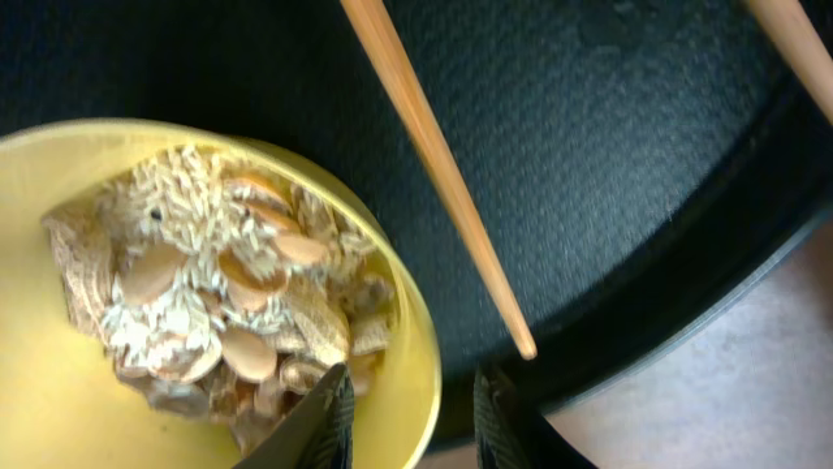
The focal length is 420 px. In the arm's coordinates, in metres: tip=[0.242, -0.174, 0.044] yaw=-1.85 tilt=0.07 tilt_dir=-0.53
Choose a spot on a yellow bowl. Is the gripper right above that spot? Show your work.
Yellow bowl: at (54, 390)
Where the gripper would land: (412, 274)
Gap right in the picture ~ -0.103 m
Gap up in the picture ~ -0.020 m
Picture right, in the arm's axes = (cos(yaw), sin(yaw)) = (cos(-1.85), sin(-1.85)) = (-0.276, -0.961)
Picture up, in the arm's axes = (-sin(yaw), cos(yaw)) = (0.961, -0.276)
Move = gap right * picture right + gap up * picture up = -0.103 * (-0.276, -0.961) + (-0.020) * (0.961, -0.276) = (0.009, 0.105) m
New position = tip + move = (0.242, -0.174) + (0.009, 0.105) = (0.251, -0.069) m
Distance to move = sqrt(0.009**2 + 0.105**2) = 0.105 m
Lined up (within 0.02 m)? 0.105 >= 0.02, so no
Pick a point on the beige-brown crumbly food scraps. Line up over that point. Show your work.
Beige-brown crumbly food scraps: at (223, 287)
Where the gripper would land: (412, 274)
Gap right in the picture ~ -0.053 m
Gap up in the picture ~ 0.010 m, after correcting for the viewing angle (in raw pixels, the point is below the landing spot)
Picture right, in the arm's axes = (cos(yaw), sin(yaw)) = (cos(-1.85), sin(-1.85)) = (-0.276, -0.961)
Picture up, in the arm's axes = (-sin(yaw), cos(yaw)) = (0.961, -0.276)
Move = gap right * picture right + gap up * picture up = -0.053 * (-0.276, -0.961) + 0.010 * (0.961, -0.276) = (0.024, 0.048) m
New position = tip + move = (0.242, -0.174) + (0.024, 0.048) = (0.266, -0.126) m
Distance to move = sqrt(0.024**2 + 0.048**2) = 0.054 m
Lined up before the move (within 0.02 m)? 0.054 >= 0.02, so no
